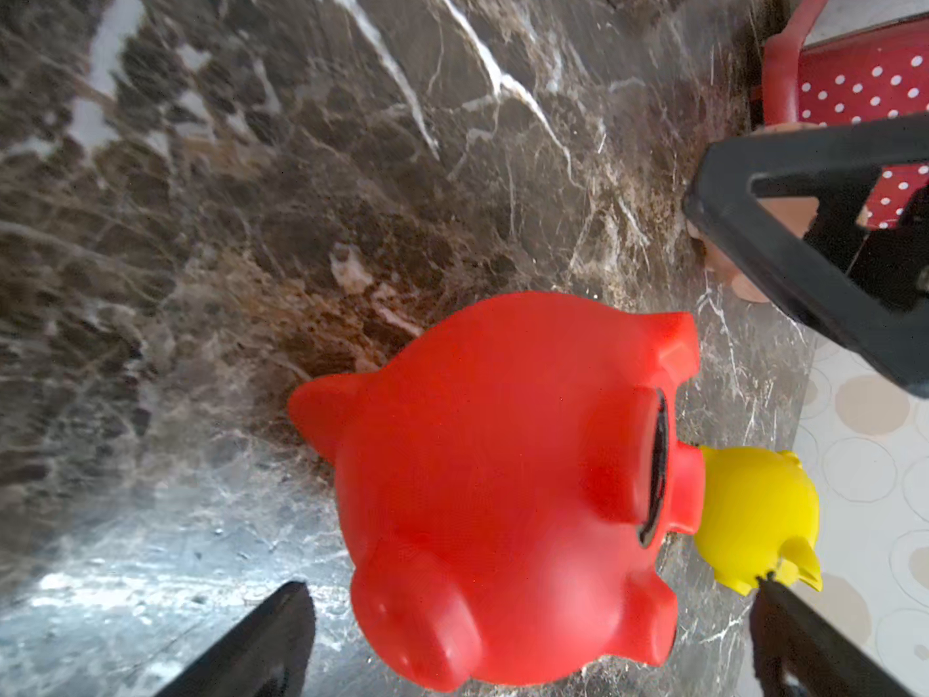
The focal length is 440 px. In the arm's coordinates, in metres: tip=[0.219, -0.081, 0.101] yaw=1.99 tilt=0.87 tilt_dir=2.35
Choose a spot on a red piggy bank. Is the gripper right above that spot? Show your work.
Red piggy bank: at (504, 495)
Where the gripper would land: (529, 606)
Offset right in the picture ~ -0.001 m
Offset up in the picture ~ 0.022 m
Picture right, in the arm's axes = (cos(yaw), sin(yaw)) = (cos(1.99), sin(1.99)) = (-0.407, 0.913)
Picture up, in the arm's axes = (-sin(yaw), cos(yaw)) = (-0.913, -0.407)
Move = offset right * picture right + offset up * picture up = -0.001 * (-0.407, 0.913) + 0.022 * (-0.913, -0.407) = (-0.020, -0.010) m
Goal = tip + move = (0.219, -0.081) + (-0.020, -0.010) = (0.199, -0.091) m
Distance to move = sqrt((-0.020)**2 + (-0.010)**2) = 0.022 m
Lined up (within 0.02 m)? 0.022 >= 0.02, so no
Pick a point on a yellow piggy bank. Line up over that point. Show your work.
Yellow piggy bank: at (757, 508)
Where the gripper would land: (529, 606)
Offset right in the picture ~ 0.320 m
Offset up in the picture ~ -0.123 m (as if seen from straight overhead; perspective puts the point's pixel above the landing spot)
Picture right, in the arm's axes = (cos(yaw), sin(yaw)) = (cos(1.99), sin(1.99)) = (-0.407, 0.913)
Picture up, in the arm's axes = (-sin(yaw), cos(yaw)) = (-0.913, -0.407)
Move = offset right * picture right + offset up * picture up = 0.320 * (-0.407, 0.913) + (-0.123) * (-0.913, -0.407) = (-0.018, 0.342) m
Goal = tip + move = (0.219, -0.081) + (-0.018, 0.342) = (0.201, 0.261) m
Distance to move = sqrt((-0.018)**2 + 0.342**2) = 0.342 m
Already lined up (within 0.02 m)? 0.342 >= 0.02, so no
